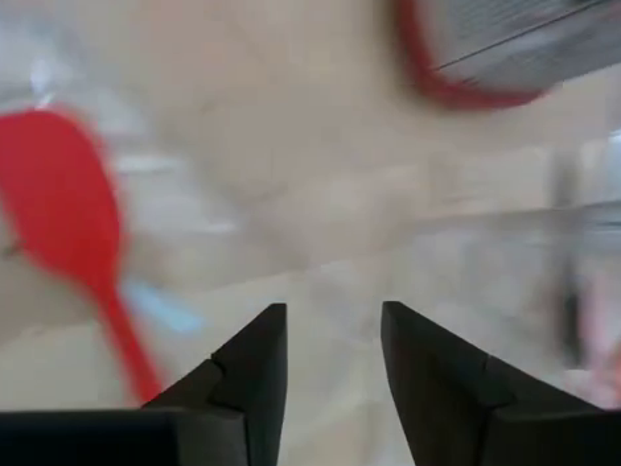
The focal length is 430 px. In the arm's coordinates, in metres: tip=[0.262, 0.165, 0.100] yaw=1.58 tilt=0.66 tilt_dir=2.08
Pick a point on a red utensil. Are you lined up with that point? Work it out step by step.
Red utensil: pixel (40, 153)
Spot straight below the gripper: (189, 276)
Error right in the picture ≈ -0.057 m
Error up in the picture ≈ 0.051 m
Picture right, in the arm's axes = (cos(yaw), sin(yaw)) = (cos(1.58), sin(1.58)) = (-0.009, 1.000)
Picture up, in the arm's axes = (-sin(yaw), cos(yaw)) = (-1.000, -0.009)
Move = error right · picture right + error up · picture up = -0.057 · (-0.009, 1.000) + 0.051 · (-1.000, -0.009) = (-0.050, -0.057) m
New position = tip + move = (0.262, 0.165) + (-0.050, -0.057) = (0.212, 0.108) m
Length of the move = √((-0.050)² + (-0.057)²) = 0.076 m
Lined up (within 0.02 m)? 0.076 ≥ 0.02, so no
